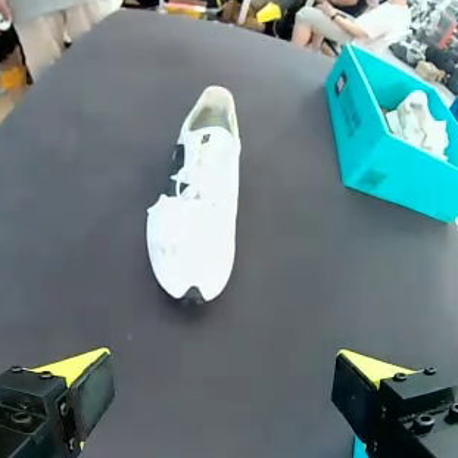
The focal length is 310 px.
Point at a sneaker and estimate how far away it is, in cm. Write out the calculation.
Position in the image: (196, 196)
Edge pixels: (165, 192), (237, 195)
Span in pixels = √((237 − 165)² + (195 − 192)²) = 72 px
Actual span ≈ 8.8 cm
Distance from the camera = focal length × actual span ÷ span in pixels = 310 × 8.8 ÷ 72 = 37.9 cm
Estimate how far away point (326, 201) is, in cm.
49.8
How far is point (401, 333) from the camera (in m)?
0.408
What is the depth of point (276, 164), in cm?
51.1
